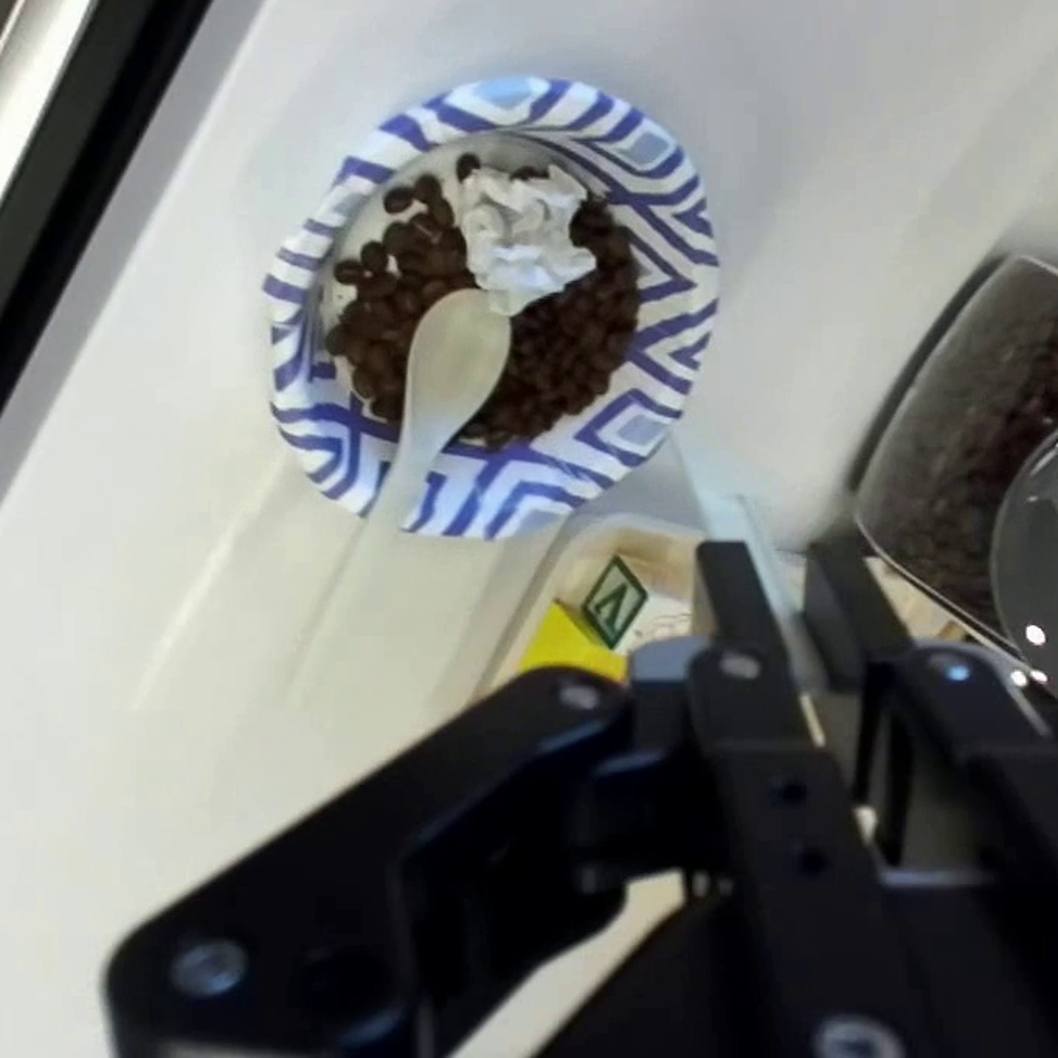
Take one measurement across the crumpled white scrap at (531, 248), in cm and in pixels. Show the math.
Actual size ≈ 3.7 cm
Edges: (512, 175), (544, 296)
Apparent size = √((544 - 512)² + (296 - 175)²) = 125 px
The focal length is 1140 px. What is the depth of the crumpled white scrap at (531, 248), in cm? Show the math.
Depth = focal length × actual size / apparent size = 1140 × 3.7 / 125 = 33.7 cm
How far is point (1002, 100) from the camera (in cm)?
44.2
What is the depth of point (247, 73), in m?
0.308
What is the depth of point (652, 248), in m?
0.375
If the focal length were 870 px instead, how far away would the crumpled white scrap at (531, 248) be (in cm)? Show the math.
Depth = focal length × actual size / apparent size = 870 × 3.7 / 125 = 25.8 cm
